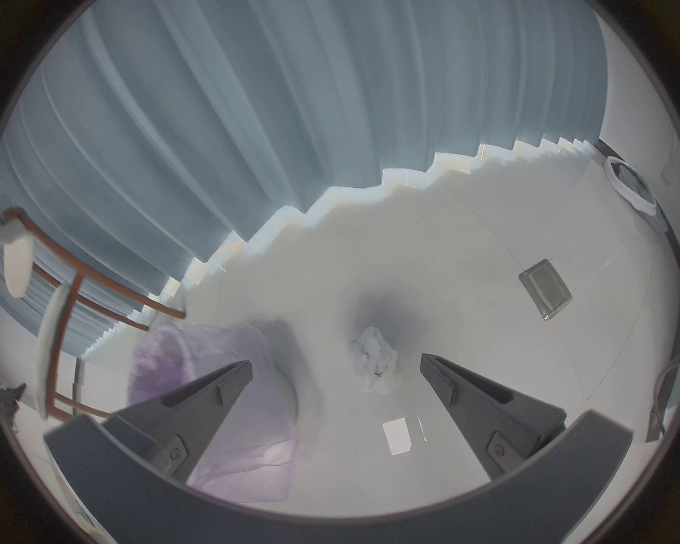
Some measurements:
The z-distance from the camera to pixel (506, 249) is 0.34 metres.
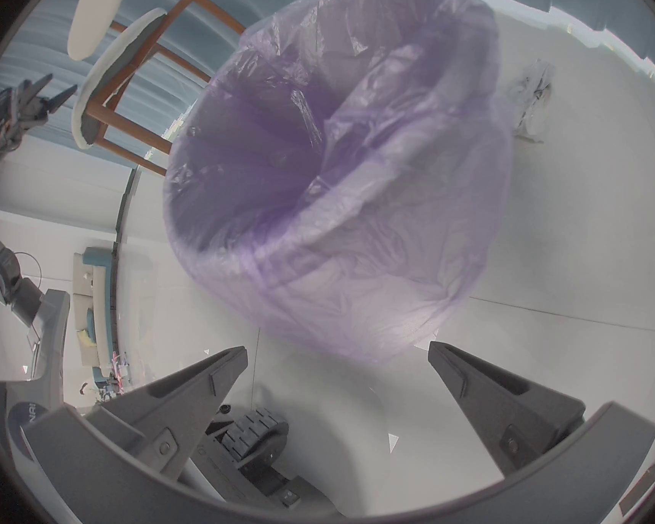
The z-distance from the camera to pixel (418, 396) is 0.23 metres.
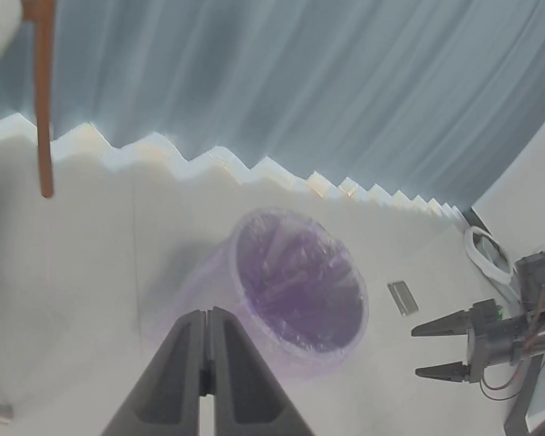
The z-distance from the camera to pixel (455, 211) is 1.91 metres.
